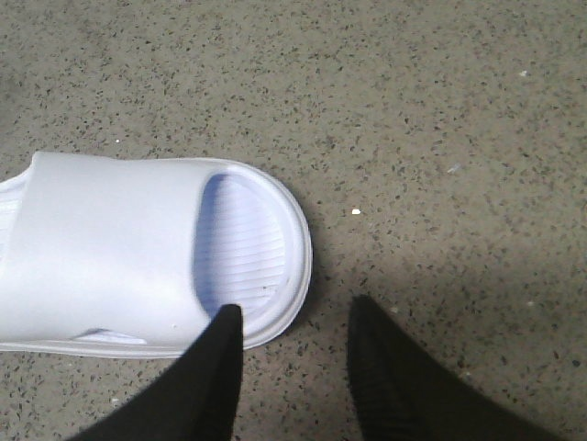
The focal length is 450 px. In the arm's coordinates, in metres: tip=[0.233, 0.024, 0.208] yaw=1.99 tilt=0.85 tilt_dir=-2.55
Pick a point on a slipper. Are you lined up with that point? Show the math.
Slipper: pixel (123, 253)
Spot straight below the gripper: (341, 376)
Gap right in the picture: about -0.082 m
Gap up in the picture: about 0.047 m
Picture right, in the arm's axes = (cos(yaw), sin(yaw)) = (cos(1.99), sin(1.99)) = (-0.407, 0.913)
Picture up, in the arm's axes = (-sin(yaw), cos(yaw)) = (-0.913, -0.407)
Move = gap right * picture right + gap up * picture up = -0.082 * (-0.407, 0.913) + 0.047 * (-0.913, -0.407) = (-0.010, -0.094) m
Goal = tip + move = (0.233, 0.024) + (-0.010, -0.094) = (0.223, -0.070) m
Length of the move = sqrt((-0.010)^2 + (-0.094)^2) = 0.095 m
Lined up (within 0.02 m)? 0.095 >= 0.02, so no
